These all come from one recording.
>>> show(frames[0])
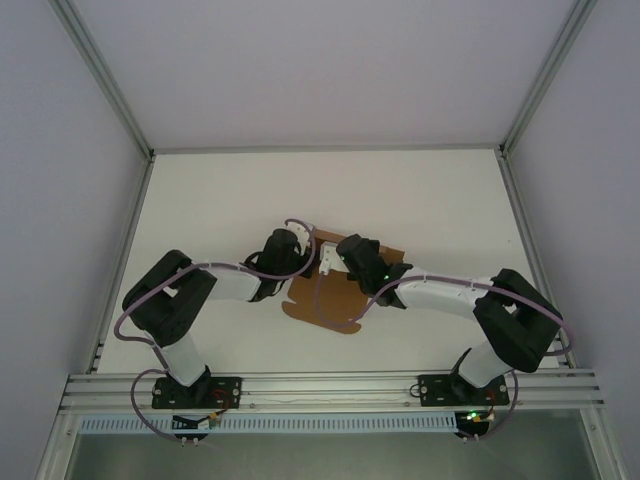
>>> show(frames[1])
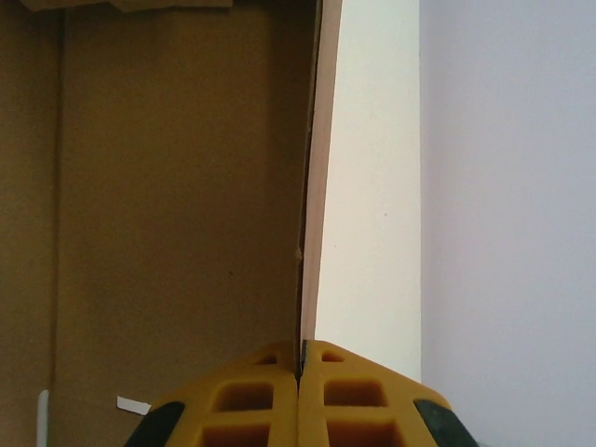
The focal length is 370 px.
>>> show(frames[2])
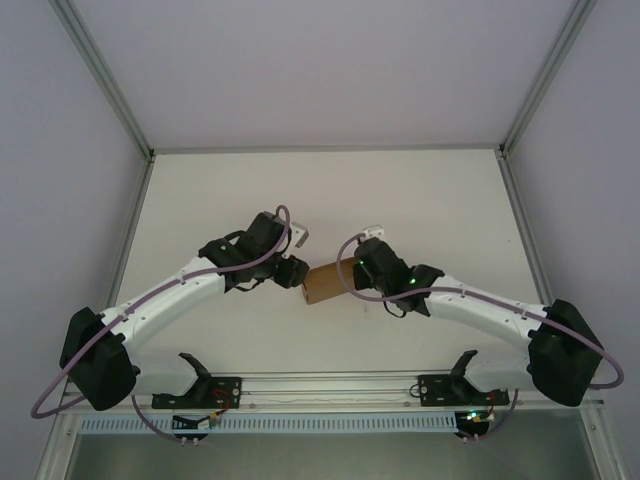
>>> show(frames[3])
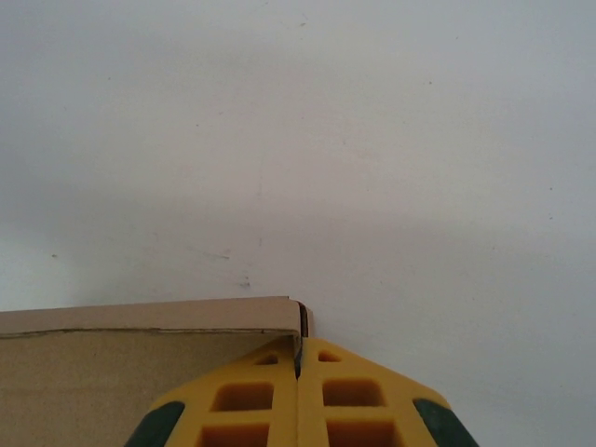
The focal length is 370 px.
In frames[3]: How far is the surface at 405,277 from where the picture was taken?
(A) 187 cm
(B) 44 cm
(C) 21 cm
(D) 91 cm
C
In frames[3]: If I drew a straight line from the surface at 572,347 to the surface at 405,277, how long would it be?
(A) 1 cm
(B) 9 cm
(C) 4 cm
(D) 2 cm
B
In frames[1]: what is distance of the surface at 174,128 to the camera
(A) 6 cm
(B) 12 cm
B
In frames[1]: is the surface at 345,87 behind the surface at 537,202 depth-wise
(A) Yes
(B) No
B
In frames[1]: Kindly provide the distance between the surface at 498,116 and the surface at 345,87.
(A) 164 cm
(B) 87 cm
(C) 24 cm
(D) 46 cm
C
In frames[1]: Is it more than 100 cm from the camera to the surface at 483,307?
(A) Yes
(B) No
B
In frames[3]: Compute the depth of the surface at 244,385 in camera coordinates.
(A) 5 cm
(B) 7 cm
B
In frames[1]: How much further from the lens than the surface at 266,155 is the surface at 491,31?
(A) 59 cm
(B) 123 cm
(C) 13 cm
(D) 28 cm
D
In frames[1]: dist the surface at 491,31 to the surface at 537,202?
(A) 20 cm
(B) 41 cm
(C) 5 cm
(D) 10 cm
A
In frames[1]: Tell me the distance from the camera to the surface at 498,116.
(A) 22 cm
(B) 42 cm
B
